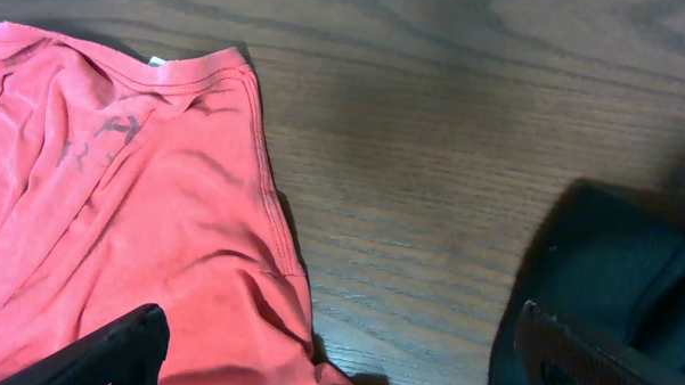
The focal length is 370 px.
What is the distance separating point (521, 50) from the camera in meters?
0.259

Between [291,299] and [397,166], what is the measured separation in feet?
0.377

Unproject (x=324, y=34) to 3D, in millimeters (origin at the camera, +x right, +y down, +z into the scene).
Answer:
(-14, -119, 278)

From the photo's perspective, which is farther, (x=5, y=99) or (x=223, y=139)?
(x=5, y=99)

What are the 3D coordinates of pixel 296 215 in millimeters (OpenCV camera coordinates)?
(-32, 16, 262)

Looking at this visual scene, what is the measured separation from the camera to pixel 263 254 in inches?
9.93

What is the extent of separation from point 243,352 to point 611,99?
30.1 cm

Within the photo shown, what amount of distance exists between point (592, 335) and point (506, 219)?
18.1 cm

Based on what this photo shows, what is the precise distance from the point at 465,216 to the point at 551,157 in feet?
0.229

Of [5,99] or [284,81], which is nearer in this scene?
[284,81]

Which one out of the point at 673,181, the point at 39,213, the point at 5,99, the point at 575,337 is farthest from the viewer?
the point at 5,99

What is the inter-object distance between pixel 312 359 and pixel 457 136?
181mm

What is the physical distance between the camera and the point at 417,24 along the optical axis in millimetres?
271

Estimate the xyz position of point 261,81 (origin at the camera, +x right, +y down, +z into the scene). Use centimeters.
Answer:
(-6.1, -8.4, 27.9)

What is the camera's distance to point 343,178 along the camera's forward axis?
262mm

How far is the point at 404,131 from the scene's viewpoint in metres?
0.261

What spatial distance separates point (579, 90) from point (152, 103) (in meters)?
0.303

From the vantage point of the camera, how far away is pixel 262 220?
25.4 centimetres

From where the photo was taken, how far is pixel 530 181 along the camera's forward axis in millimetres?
247

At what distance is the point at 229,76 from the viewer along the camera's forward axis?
27.0cm

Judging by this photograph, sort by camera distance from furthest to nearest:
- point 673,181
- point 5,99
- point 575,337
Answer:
point 5,99 > point 673,181 > point 575,337

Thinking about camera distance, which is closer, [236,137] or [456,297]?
[456,297]

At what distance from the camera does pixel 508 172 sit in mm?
249
